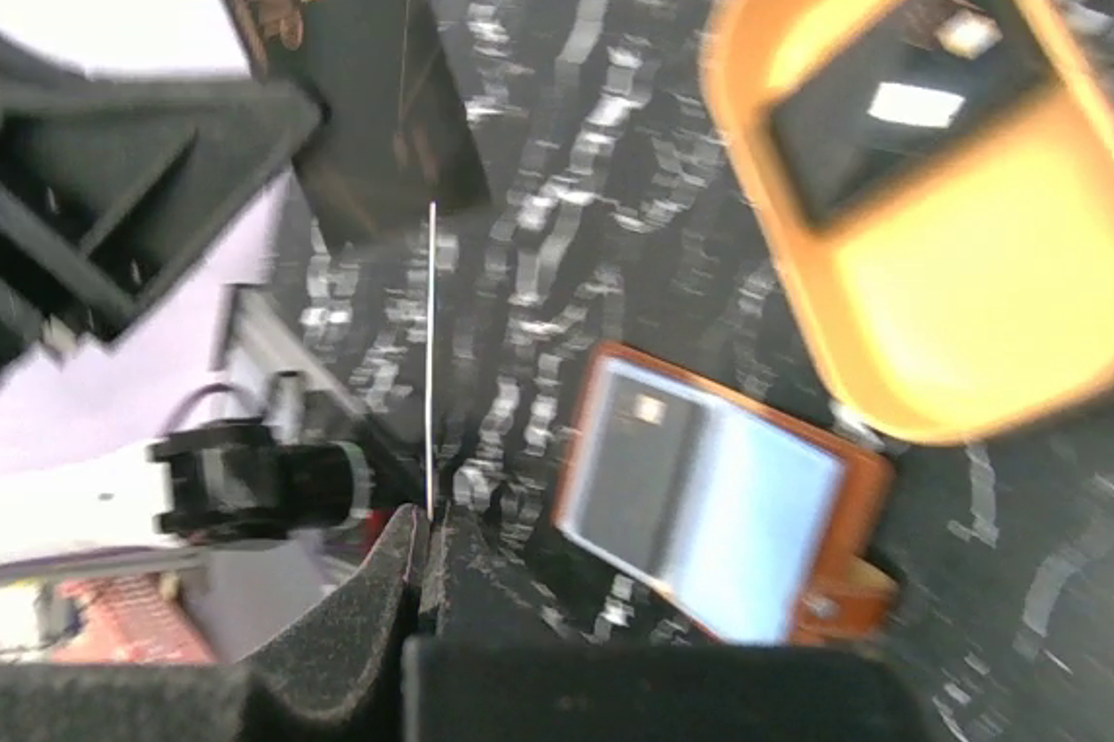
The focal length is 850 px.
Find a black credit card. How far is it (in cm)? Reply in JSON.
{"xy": [648, 424], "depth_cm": 39.2}
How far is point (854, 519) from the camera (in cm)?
31.3
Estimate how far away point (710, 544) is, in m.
0.37
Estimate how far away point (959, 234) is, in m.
0.29
